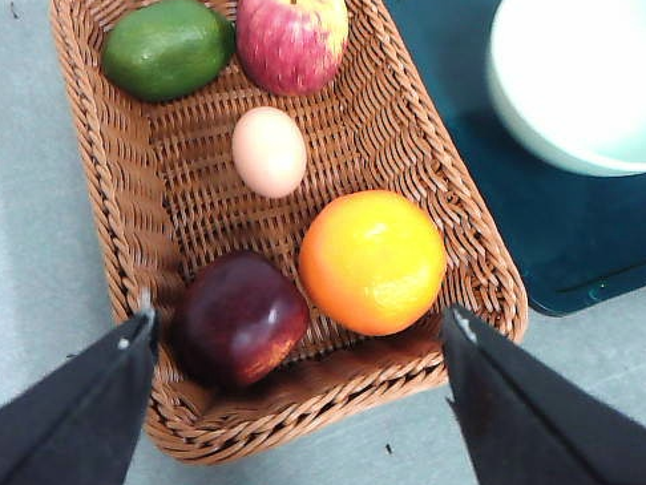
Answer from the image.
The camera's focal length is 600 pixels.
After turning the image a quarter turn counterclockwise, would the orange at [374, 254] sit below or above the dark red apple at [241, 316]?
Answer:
Above
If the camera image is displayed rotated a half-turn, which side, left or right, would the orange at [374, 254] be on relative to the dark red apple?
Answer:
Left
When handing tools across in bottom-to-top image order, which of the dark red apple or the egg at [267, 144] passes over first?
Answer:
The dark red apple
